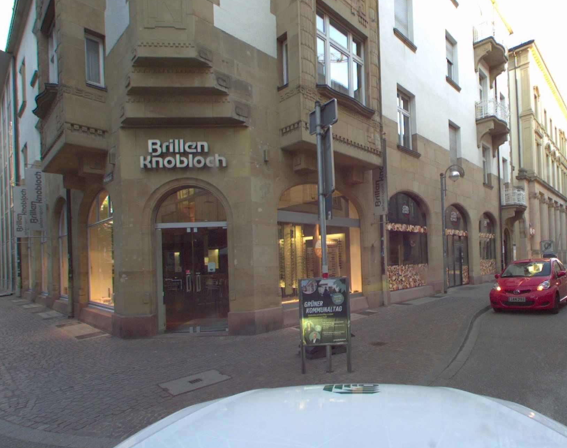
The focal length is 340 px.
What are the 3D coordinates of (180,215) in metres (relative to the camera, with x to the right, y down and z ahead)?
(-3.31, -0.24, 12.30)

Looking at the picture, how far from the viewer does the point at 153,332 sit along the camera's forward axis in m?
7.21

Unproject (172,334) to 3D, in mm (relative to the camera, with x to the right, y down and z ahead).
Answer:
(-2152, 2224, 7198)

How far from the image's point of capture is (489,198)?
1648 cm

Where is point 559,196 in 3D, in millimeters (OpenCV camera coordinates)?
(27581, -2878, 29689)

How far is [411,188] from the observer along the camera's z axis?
11.4m

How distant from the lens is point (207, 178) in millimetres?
7380

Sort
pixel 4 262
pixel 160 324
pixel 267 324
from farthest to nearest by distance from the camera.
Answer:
1. pixel 4 262
2. pixel 160 324
3. pixel 267 324

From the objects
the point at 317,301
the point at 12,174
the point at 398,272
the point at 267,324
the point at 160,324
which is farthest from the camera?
the point at 12,174

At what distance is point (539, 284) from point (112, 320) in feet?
32.6

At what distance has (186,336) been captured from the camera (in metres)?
7.09

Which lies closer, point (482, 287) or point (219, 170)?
point (219, 170)

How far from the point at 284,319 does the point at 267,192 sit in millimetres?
2746

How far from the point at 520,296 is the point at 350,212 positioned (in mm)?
5164

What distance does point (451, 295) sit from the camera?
11.4m

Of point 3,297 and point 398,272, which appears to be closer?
point 398,272

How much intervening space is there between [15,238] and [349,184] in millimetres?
18979

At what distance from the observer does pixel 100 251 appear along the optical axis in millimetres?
10785

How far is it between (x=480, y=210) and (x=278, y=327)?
1324 cm

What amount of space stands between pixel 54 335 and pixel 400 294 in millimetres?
8948

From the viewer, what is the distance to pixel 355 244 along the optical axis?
9.90 metres

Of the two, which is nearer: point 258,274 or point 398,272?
point 258,274

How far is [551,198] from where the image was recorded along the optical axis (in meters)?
28.1
